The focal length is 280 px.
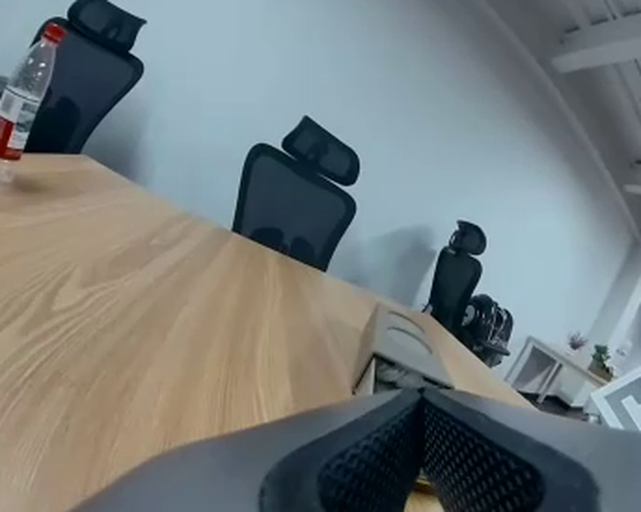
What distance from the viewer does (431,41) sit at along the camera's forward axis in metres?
1.393

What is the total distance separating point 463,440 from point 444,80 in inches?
76.92

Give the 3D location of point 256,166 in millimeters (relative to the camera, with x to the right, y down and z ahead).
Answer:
(-232, -308, 1000)

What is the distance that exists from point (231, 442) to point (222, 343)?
26.8 centimetres

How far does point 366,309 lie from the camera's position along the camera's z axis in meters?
0.704

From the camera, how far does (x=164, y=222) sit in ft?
1.969

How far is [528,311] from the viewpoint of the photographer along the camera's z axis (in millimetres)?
2096

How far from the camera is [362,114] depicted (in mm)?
1502

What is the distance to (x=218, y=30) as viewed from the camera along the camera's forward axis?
50.39 inches

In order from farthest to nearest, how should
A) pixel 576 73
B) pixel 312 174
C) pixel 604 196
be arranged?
1. pixel 604 196
2. pixel 576 73
3. pixel 312 174

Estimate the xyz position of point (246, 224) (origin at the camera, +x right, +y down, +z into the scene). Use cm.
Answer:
(-25.9, -10.9, 102.3)

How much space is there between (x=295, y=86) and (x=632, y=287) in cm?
423.7

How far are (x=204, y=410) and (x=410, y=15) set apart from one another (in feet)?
6.588

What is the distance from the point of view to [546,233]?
1.901 metres

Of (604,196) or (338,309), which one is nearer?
(338,309)

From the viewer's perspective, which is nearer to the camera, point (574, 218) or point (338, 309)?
point (338, 309)

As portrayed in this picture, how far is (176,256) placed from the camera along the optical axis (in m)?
0.484

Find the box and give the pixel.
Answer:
(407,343)
